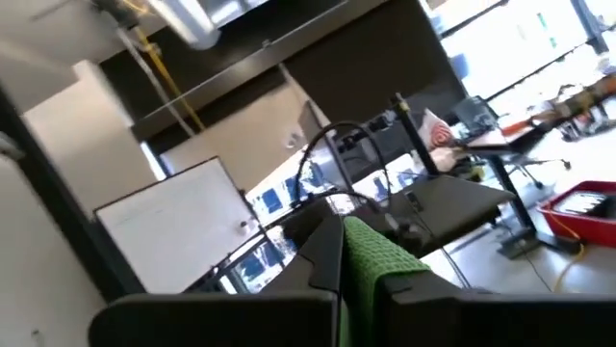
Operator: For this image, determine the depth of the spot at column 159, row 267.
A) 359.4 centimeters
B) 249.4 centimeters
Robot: B
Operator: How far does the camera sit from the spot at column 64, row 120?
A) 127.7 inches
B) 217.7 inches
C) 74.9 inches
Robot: A
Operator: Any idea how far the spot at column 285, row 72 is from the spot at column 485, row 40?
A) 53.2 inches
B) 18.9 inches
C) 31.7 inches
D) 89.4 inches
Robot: D
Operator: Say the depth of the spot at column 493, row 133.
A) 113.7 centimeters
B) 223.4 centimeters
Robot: B
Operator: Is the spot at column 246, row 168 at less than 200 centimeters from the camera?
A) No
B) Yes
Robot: A
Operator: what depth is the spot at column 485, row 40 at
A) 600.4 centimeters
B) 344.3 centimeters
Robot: B
